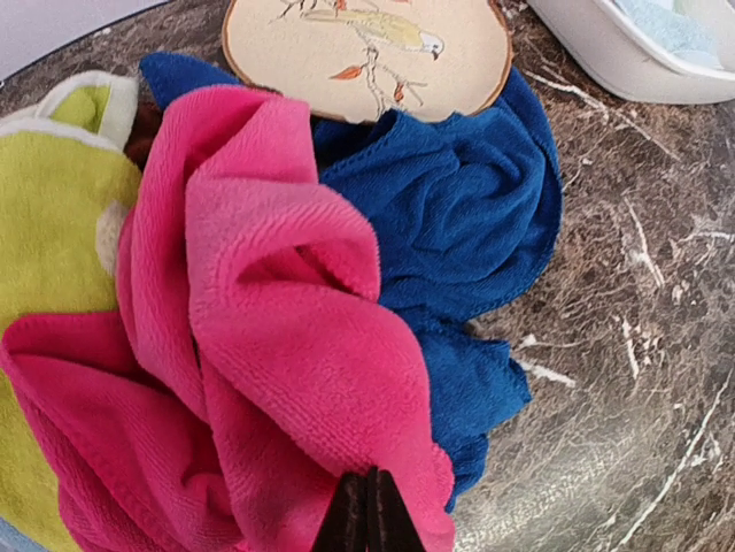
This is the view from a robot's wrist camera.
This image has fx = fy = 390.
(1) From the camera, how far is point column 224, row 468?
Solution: 9.0cm
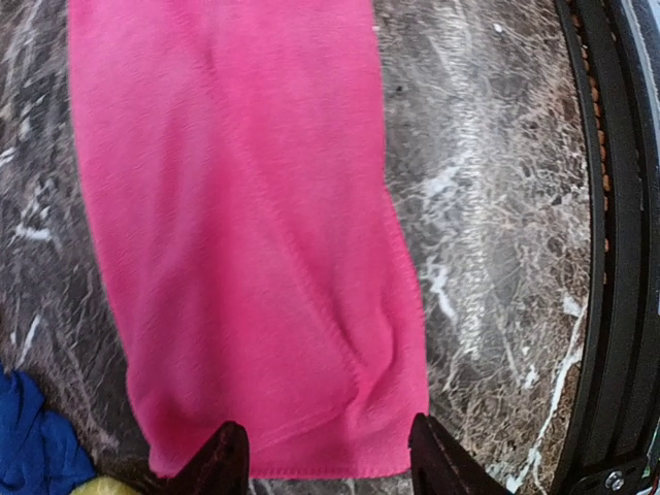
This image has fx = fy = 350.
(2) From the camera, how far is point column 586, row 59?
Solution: 13.6cm
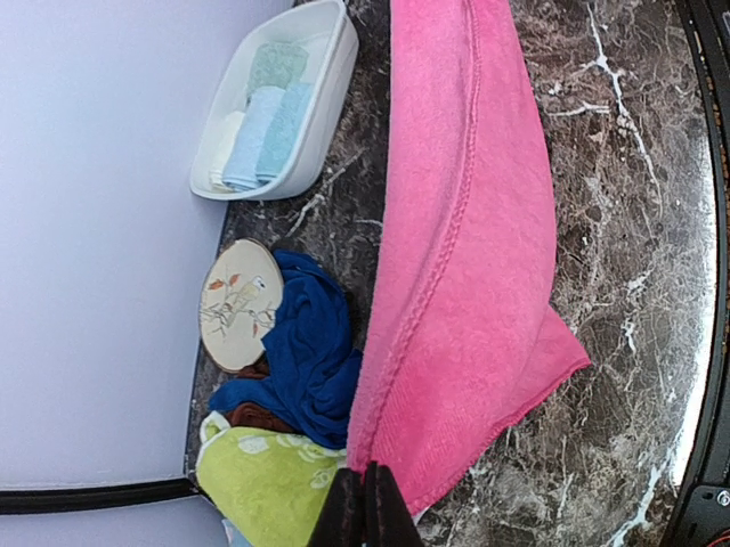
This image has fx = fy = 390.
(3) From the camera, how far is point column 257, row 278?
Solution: 56.9cm
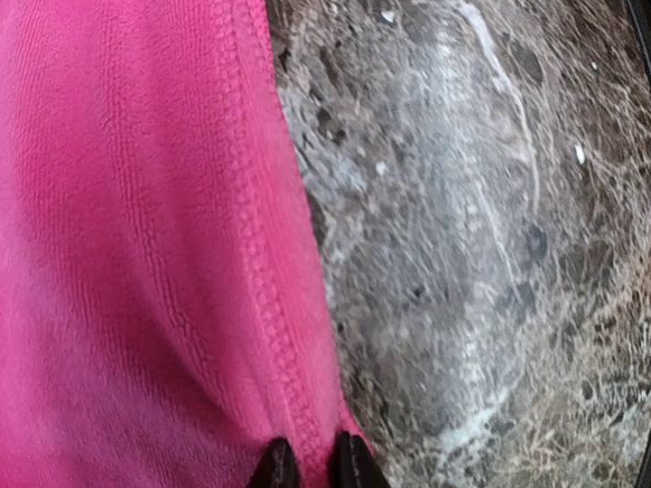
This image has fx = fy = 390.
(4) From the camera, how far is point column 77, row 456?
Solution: 9.5cm
